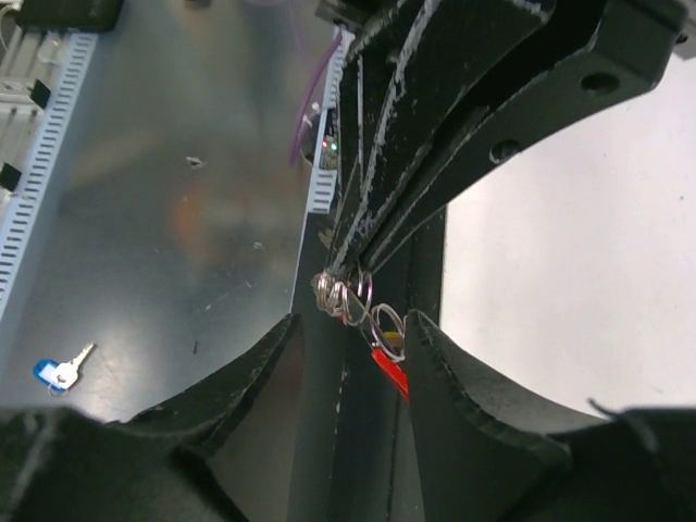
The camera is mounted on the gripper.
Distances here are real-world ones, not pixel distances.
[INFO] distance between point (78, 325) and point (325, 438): 310 millimeters.
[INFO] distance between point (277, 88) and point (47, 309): 389 millimeters.
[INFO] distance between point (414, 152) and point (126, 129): 584 millimeters.
